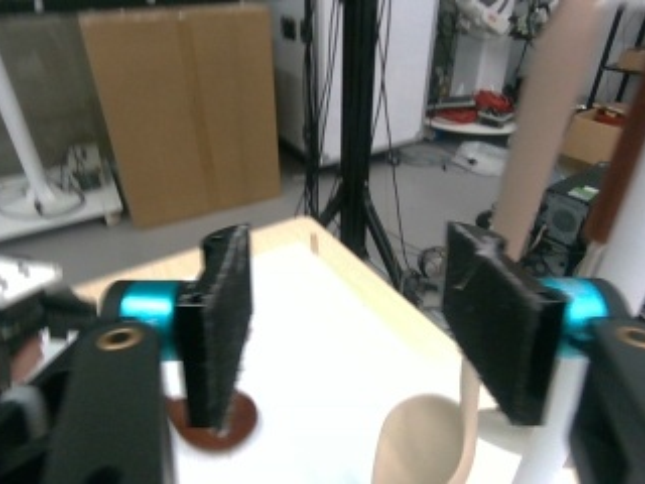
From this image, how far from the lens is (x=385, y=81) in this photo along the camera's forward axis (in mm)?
2326

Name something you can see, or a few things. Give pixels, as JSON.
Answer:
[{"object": "pale wooden spoon", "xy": [424, 436]}]

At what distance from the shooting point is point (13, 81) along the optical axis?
2017 millimetres

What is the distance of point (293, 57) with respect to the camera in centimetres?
218.5

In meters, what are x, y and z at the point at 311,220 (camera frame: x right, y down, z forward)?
(-0.022, -0.041, 0.852)

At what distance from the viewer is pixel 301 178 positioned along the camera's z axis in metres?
2.409

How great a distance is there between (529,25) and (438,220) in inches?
58.45

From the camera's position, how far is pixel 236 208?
215.3cm

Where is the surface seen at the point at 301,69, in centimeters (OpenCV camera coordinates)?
(-10.7, -85.8, 217.3)

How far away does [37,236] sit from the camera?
194.1 centimetres

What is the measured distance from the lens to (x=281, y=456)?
442 millimetres

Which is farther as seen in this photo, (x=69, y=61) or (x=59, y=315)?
(x=69, y=61)

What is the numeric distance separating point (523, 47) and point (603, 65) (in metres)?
0.526

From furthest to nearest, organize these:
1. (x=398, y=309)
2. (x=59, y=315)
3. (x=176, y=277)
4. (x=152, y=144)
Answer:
(x=152, y=144) → (x=176, y=277) → (x=398, y=309) → (x=59, y=315)

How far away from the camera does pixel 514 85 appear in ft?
10.138

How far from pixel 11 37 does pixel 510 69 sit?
2977 millimetres

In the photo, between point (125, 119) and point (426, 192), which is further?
point (426, 192)

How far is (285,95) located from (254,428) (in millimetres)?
2147
